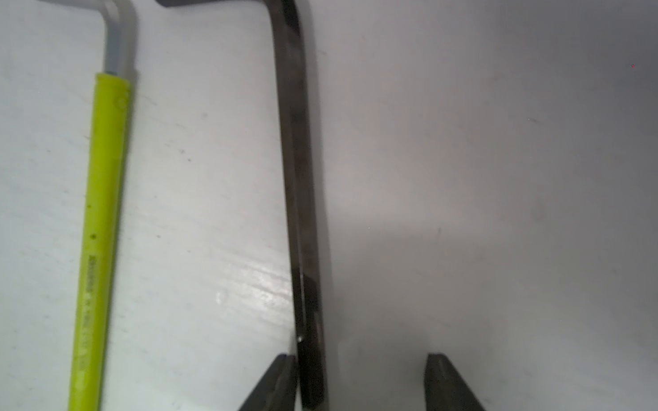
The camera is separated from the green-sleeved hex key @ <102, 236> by 10 centimetres.
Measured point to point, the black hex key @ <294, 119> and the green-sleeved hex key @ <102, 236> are 7 centimetres apart.
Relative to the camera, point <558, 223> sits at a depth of 9 centimetres.
